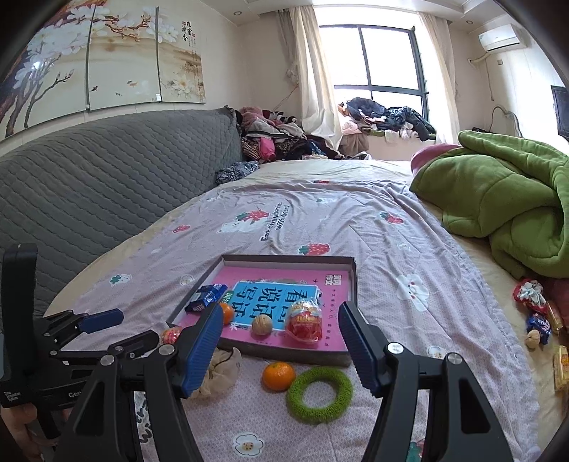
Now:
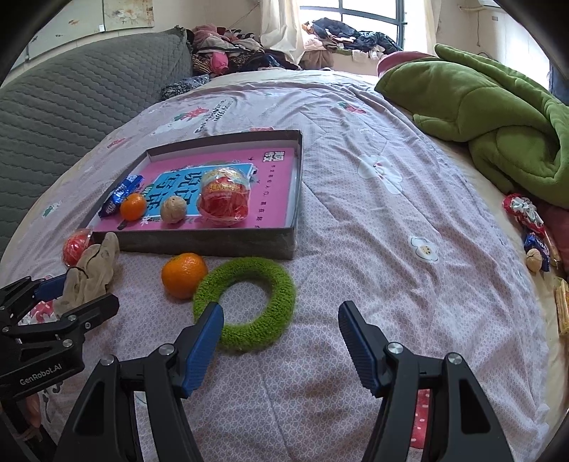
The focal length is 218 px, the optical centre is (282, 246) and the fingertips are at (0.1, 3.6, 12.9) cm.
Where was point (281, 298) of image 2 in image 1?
[346, 393]
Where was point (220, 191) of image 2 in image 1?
[305, 322]
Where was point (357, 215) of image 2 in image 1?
[394, 333]
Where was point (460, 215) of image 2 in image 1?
[470, 320]
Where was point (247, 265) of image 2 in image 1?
[323, 372]
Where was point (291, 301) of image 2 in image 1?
[351, 395]
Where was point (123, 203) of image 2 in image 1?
[213, 308]
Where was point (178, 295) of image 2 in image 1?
[275, 388]
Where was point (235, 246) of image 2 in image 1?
[312, 357]
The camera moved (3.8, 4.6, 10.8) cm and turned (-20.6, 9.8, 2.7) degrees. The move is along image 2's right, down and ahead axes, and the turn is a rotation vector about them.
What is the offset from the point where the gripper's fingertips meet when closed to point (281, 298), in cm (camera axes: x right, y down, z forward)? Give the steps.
In image 1: (346, 393)
Lens distortion: too large to triangulate
Estimated depth ≈ 14.1 cm
Right of the camera = (x - centre x) · depth / focal length = (281 - 282) · 14.1 / 218 = -0.1 cm
Down from the camera = (y - centre y) · depth / focal length = (298 - 246) · 14.1 / 218 = 3.4 cm
From the fingertips = (right, down, depth) - fingertips = (-0.1, 3.4, 14.1) - (0.1, 3.6, 12.9) = (-0.2, -0.2, 1.2) cm
Would closing now pinch that exact spot? maybe
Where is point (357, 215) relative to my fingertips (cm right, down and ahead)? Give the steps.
In image 1: (394, 333)
Lens distortion: too large to triangulate
Estimated depth ≈ 21.4 cm
Right of the camera ≈ 7.8 cm
Down from the camera ≈ -3.3 cm
From the fingertips = (right, down, depth) - fingertips = (7.8, -3.3, 21.4) - (0.1, 3.6, 12.9) = (7.7, -6.9, 8.5) cm
Would closing now pinch that exact spot? no
